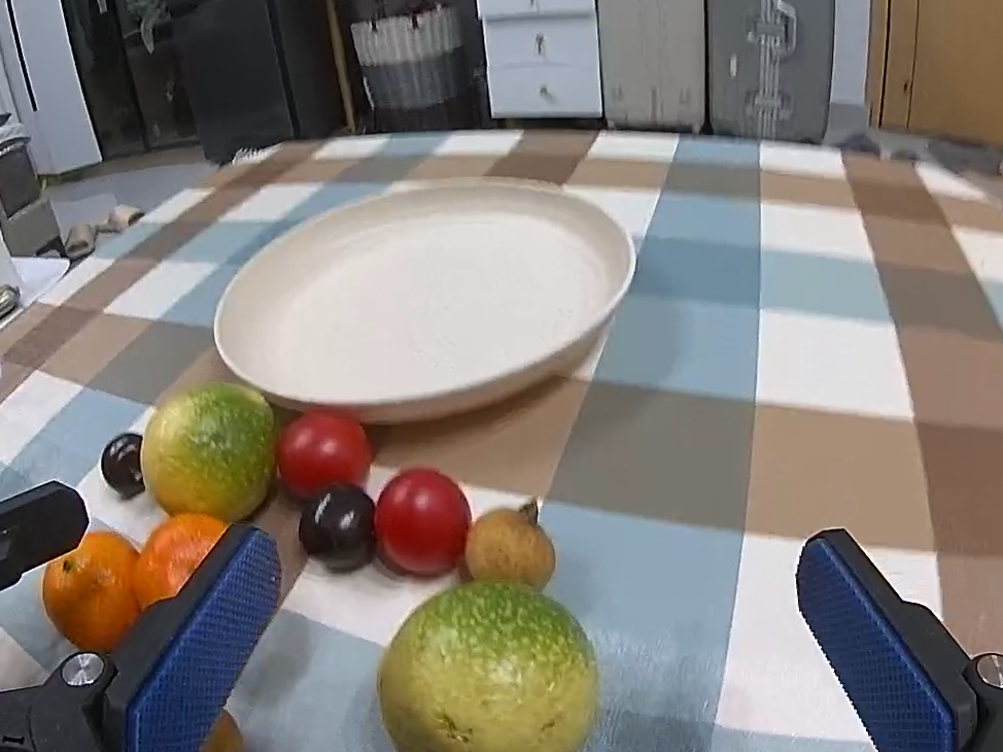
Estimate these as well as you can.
How much is the distance from the tomato at (421,520) to the small brown fruit at (509,548)?
approx 2.6 cm
Between the big green-yellow fruit at (488,685) and the tomato, what's closest to the camera?
Should be the big green-yellow fruit.
Can I get the width of the tomato?
Approximately 2.8 cm.
Give me the range from the camera to the small brown fruit at (509,548).
16.4 cm, roughly.
